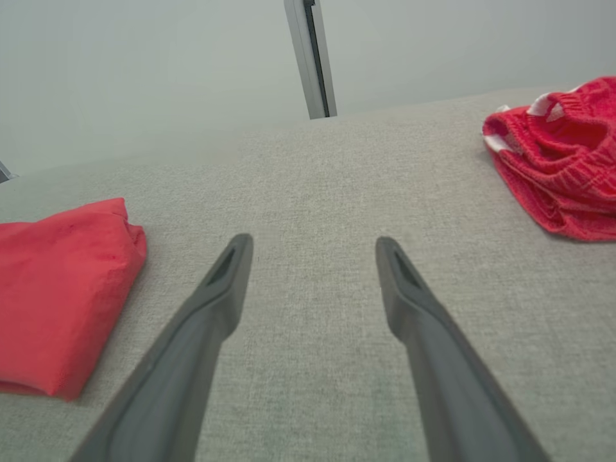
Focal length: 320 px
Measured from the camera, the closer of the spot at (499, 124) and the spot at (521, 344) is the spot at (521, 344).
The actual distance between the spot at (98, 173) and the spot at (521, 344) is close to 49.5 cm.
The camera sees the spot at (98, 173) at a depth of 42.9 cm.
